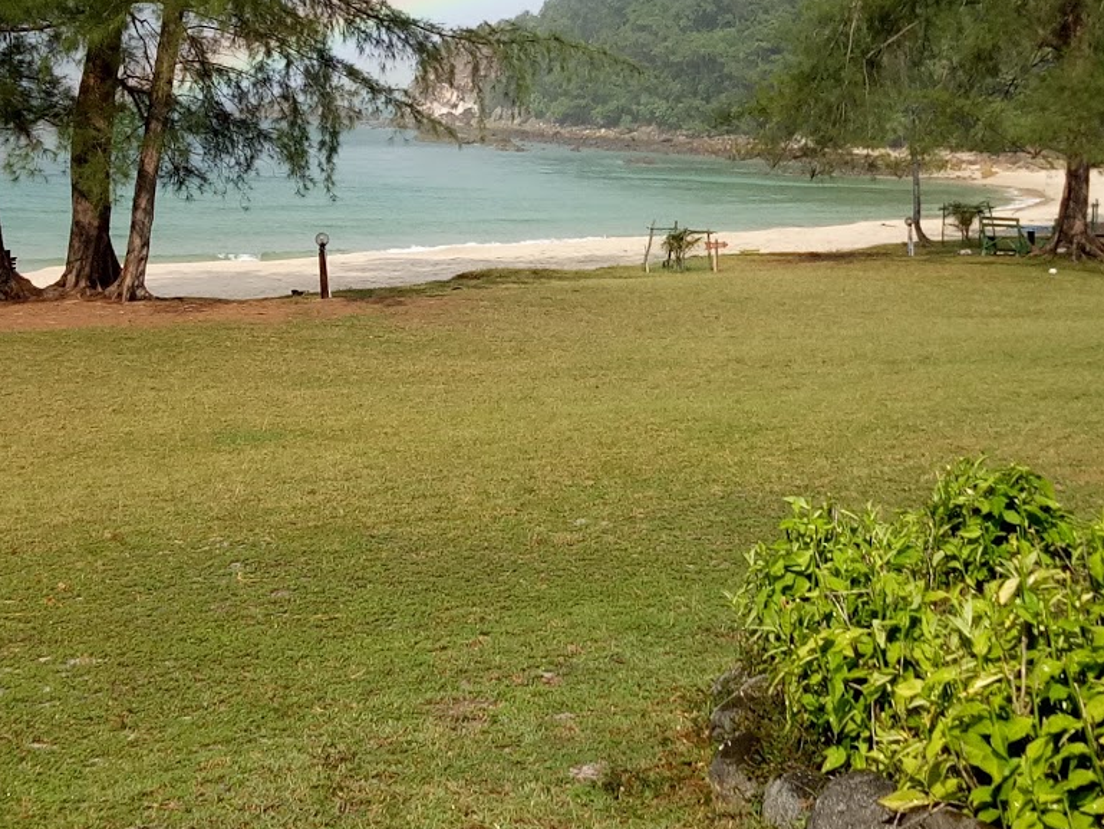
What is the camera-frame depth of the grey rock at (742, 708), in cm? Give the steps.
Edge pixels: (741, 664), (741, 750)
Actual size across the view ≈ 28.7 cm
Apparent size = 750 − 664 = 86 px
Focal length ≈ 1780 px
Distance from the camera = focal length × actual size / apparent size = 1780 × 28.7 / 86 = 594.0 cm
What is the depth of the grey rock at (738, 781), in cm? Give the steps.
Edge pixels: (731, 749), (731, 806)
Actual size across the view ≈ 17.6 cm
Apparent size = 806 − 749 = 57 px
Distance from the camera = focal length × actual size / apparent size = 1780 × 17.6 / 57 = 549.6 cm
